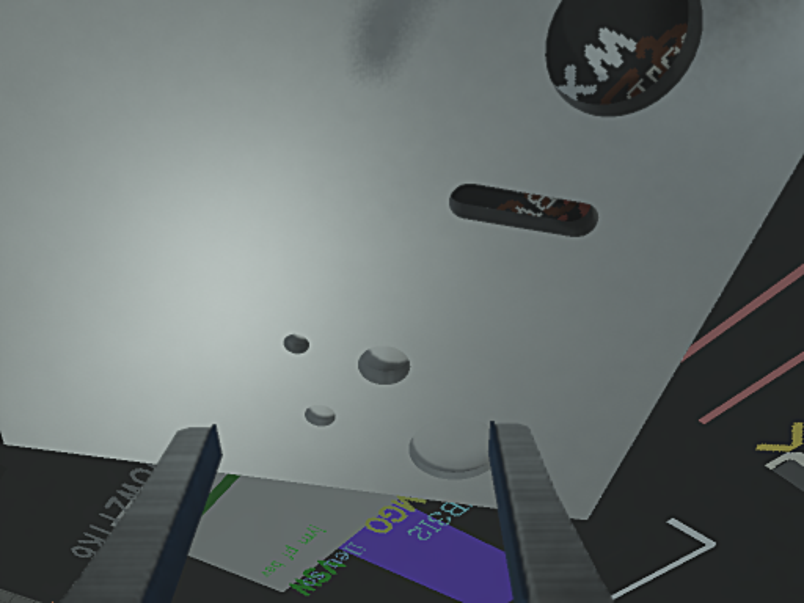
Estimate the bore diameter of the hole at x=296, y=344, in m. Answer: 0.008m.
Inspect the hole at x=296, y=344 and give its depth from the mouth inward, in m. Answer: 0.004m.
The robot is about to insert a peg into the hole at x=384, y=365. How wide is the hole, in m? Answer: 0.016m.
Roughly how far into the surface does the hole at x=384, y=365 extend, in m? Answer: 0.006m.
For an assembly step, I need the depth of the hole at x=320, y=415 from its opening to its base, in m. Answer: 0.003m.
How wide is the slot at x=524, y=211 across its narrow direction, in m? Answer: 0.010m.
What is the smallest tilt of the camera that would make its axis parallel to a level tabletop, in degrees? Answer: 54 deg.
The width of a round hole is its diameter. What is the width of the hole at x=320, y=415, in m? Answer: 0.010m.
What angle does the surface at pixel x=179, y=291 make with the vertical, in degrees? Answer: 90 deg.
